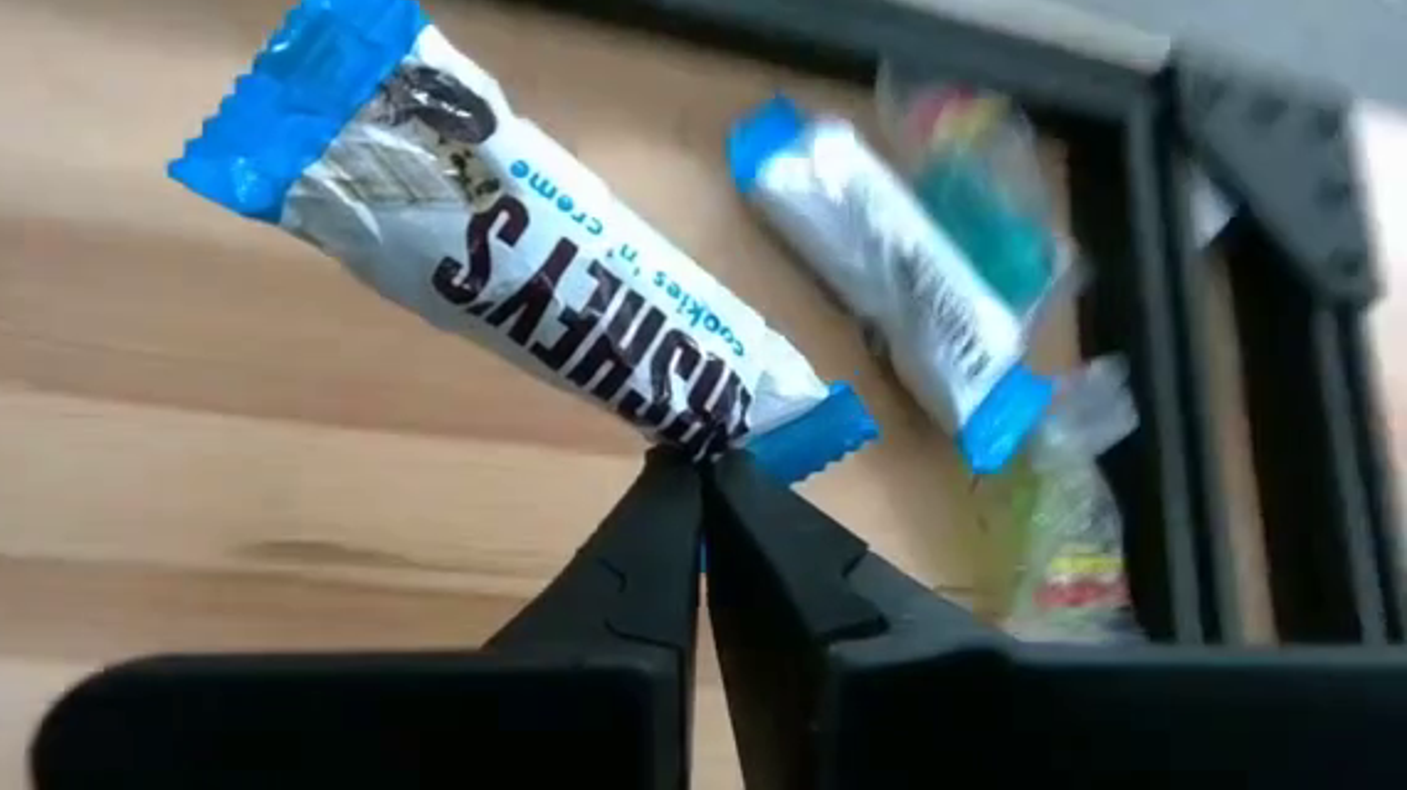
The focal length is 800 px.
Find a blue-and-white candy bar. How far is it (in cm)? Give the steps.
Pixel: (519, 260)
Endpoints: (257, 55), (764, 440)
Size in pixels = √((764 − 257)² + (440 − 55)²) = 637 px
Physical size ≈ 7.5 cm
Depth = focal length × physical size / size in pixels = 800 × 7.5 / 637 = 9.4 cm
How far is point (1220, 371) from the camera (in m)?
0.210
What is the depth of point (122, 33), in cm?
15.6
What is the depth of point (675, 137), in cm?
18.4
